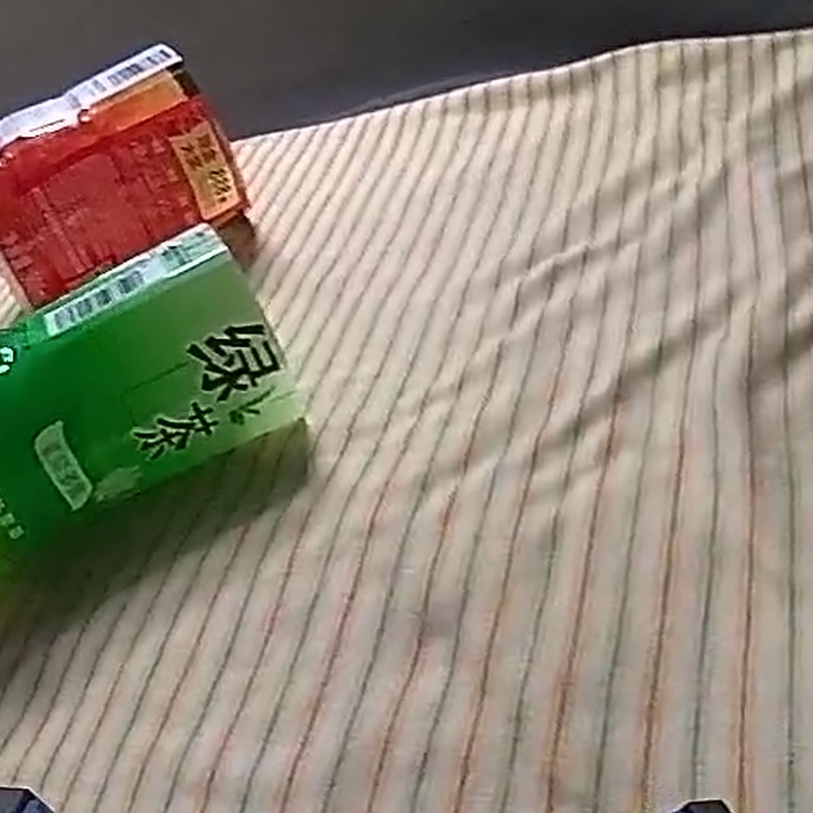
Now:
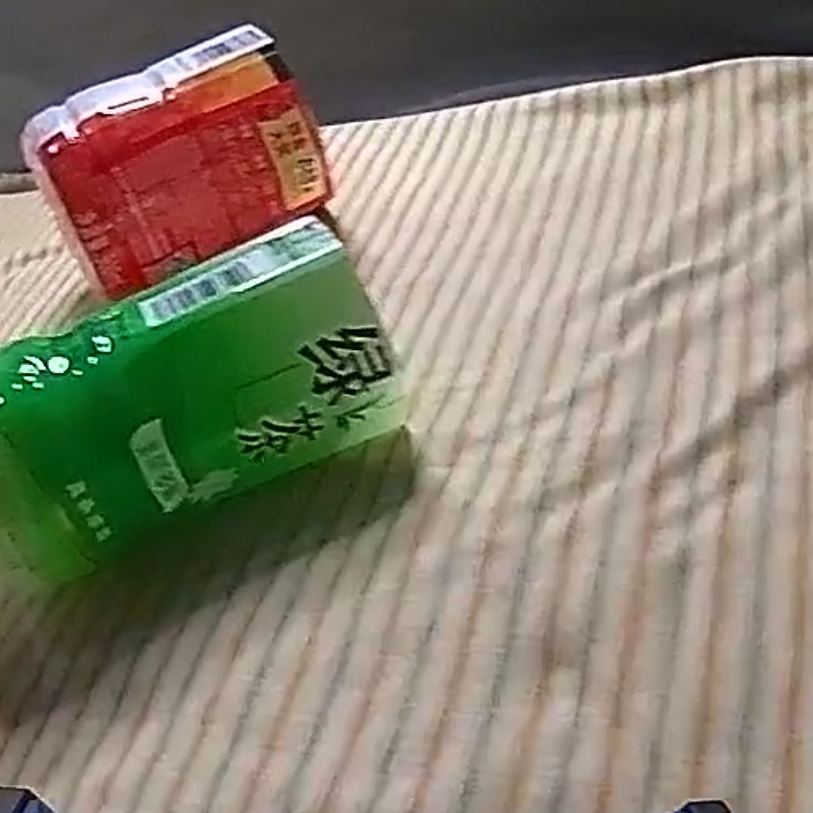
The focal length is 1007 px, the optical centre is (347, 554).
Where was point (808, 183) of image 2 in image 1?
[705, 161]
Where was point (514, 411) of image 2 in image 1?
[405, 398]
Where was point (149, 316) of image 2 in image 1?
[51, 327]
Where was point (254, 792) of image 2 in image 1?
[148, 767]
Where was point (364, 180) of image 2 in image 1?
[280, 188]
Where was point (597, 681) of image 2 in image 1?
[467, 649]
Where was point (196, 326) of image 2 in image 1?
[91, 333]
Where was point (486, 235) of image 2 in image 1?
[392, 233]
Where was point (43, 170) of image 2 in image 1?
out of view
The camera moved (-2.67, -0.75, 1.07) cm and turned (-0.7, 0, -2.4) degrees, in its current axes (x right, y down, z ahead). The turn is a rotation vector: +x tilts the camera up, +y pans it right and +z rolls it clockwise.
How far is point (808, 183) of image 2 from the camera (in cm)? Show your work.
In image 1: (705, 161)
Lens distortion: too large to triangulate
Estimated depth ≈ 28.9 cm
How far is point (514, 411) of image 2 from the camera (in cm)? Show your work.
In image 1: (405, 398)
Lens distortion: small
Without the rotation = (405, 398) rotated by (0.7, 0, 2.4) degrees = (412, 388)
Shift in x = 412 - 514 = -102 px
Pixels from centre = 412 - 347 = 65 px
Depth = (focal length × move right - pixels from centre × move ahead) / shift = (1007 × (-2.67) - 65 × 1.07) / (-102) = (-2688.69 - 69.55) / (-102) = -2758.24 / (-102) = 27.0 cm
